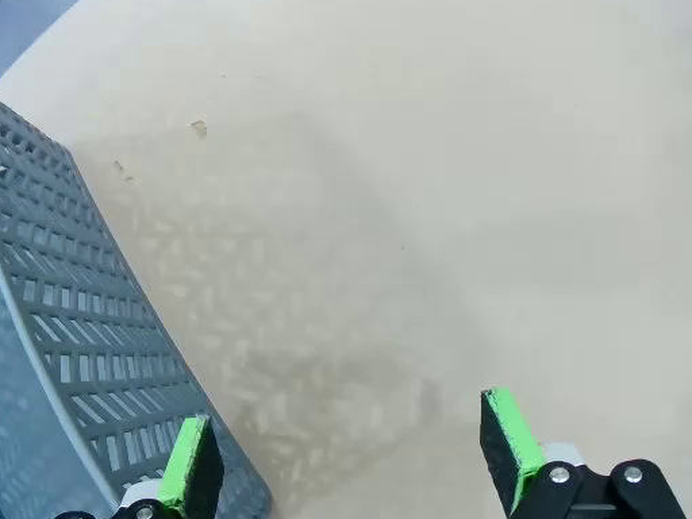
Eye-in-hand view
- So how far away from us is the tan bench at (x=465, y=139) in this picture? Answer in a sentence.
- The distance from the camera to the tan bench at (x=465, y=139) is 10.2 in.
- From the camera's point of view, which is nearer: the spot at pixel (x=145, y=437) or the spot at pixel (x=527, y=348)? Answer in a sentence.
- Comparing the spot at pixel (x=145, y=437) with the spot at pixel (x=527, y=348), the nearer to the camera is the spot at pixel (x=145, y=437).
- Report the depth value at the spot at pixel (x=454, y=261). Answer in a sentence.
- As far as I can tell, the spot at pixel (x=454, y=261) is 9.8 in from the camera.
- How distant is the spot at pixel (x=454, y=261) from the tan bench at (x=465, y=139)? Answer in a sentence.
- Taking depth into account, the tan bench at (x=465, y=139) and the spot at pixel (x=454, y=261) are 2.7 in apart.
